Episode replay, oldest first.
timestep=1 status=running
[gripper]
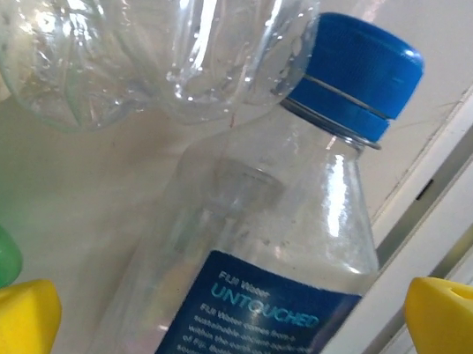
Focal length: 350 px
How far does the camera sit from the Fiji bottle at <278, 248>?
Looks like 7.3 cm.
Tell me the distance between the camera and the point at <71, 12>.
That's 7.2 cm.
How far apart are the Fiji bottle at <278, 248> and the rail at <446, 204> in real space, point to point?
roughly 10.0 cm
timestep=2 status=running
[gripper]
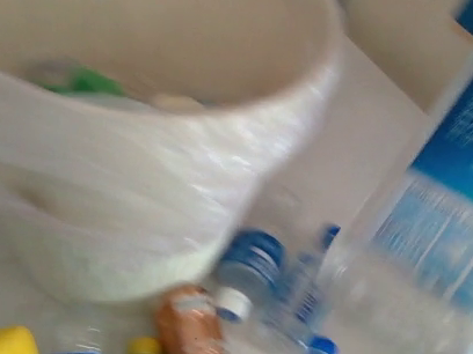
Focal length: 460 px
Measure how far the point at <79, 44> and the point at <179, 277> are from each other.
Close to 23.8 cm.
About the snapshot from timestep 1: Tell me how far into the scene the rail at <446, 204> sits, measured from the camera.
It's roughly 13.9 cm from the lens.
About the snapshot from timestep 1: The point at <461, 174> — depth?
The depth is 13.5 cm.
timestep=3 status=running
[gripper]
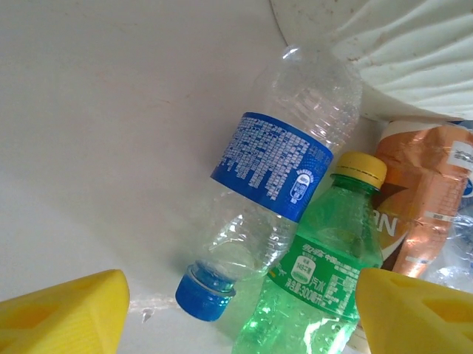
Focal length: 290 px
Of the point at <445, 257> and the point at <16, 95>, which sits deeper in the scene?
The point at <445, 257> is further.
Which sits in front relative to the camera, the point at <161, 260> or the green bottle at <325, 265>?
The green bottle at <325, 265> is in front.
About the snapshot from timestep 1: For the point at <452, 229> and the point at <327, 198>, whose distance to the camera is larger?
The point at <452, 229> is further.
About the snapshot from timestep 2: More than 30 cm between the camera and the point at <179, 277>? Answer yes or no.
Yes
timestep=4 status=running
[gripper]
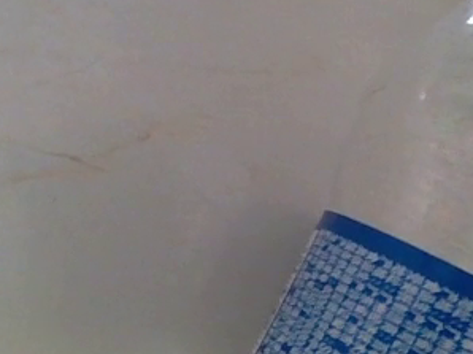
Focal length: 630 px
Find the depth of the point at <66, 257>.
It's about 12.0 cm away.
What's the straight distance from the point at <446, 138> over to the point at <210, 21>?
Close to 5.6 cm.
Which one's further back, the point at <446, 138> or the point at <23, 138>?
The point at <23, 138> is further away.
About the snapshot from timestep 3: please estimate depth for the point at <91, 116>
I'd estimate 16.5 cm.
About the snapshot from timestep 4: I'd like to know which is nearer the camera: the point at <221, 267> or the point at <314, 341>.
the point at <314, 341>
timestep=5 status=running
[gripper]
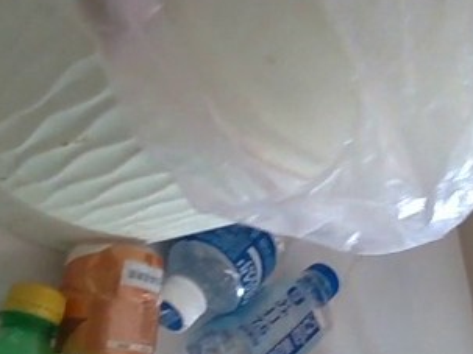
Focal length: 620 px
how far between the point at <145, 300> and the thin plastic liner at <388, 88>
Looks like 21.7 cm.
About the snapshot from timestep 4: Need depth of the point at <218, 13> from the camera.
Around 12.6 cm.
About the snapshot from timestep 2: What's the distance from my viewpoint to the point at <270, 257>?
The depth is 46.3 cm.
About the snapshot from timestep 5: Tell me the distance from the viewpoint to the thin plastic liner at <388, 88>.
I'd estimate 16.1 cm.
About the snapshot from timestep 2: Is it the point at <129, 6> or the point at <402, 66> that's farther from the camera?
My answer is the point at <402, 66>.
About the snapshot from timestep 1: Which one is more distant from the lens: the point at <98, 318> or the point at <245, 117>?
The point at <98, 318> is more distant.
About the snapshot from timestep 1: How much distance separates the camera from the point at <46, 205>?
Roughly 11.9 cm.
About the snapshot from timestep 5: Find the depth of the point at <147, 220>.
Somewhere near 30.9 cm.
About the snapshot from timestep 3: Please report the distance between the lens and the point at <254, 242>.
14.6 cm or so.
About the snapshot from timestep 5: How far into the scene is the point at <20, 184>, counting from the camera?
The depth is 30.6 cm.
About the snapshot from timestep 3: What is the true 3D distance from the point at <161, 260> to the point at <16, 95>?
Somewhere around 12.2 cm.
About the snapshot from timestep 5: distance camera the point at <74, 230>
It's roughly 33.4 cm from the lens.
